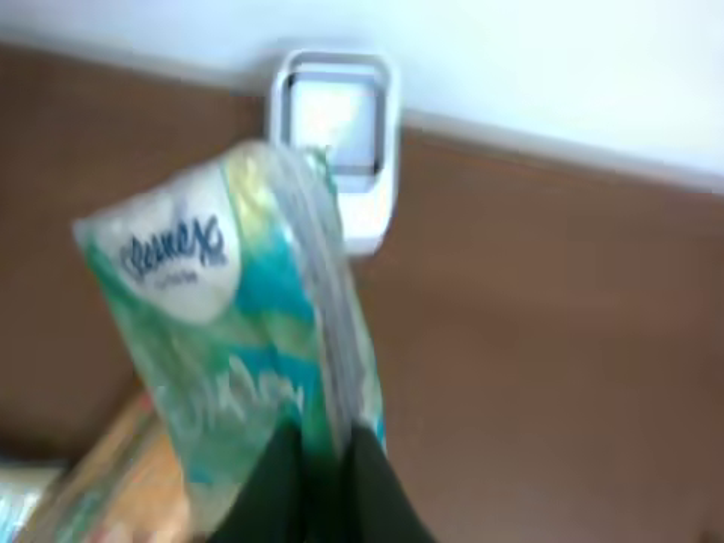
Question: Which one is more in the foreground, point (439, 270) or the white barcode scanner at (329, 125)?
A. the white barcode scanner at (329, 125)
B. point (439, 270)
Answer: A.

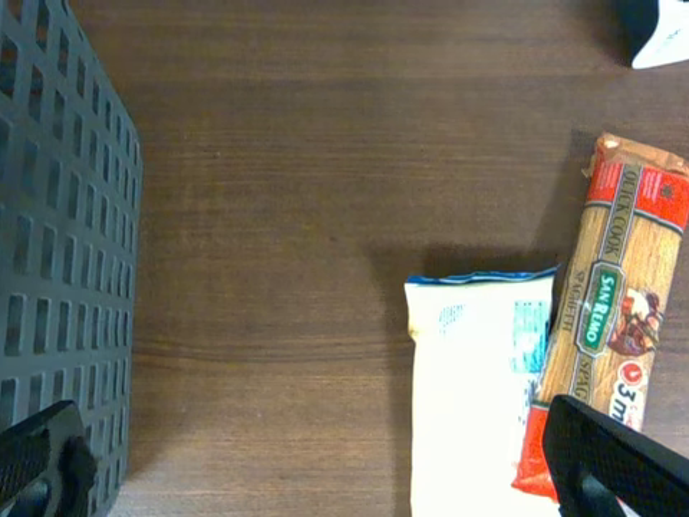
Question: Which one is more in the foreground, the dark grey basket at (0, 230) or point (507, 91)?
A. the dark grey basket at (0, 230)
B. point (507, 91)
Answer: A.

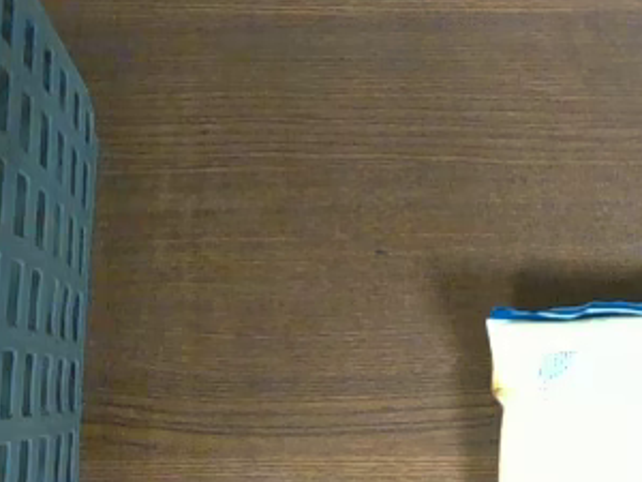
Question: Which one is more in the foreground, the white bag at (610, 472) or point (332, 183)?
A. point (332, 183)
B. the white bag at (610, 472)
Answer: B.

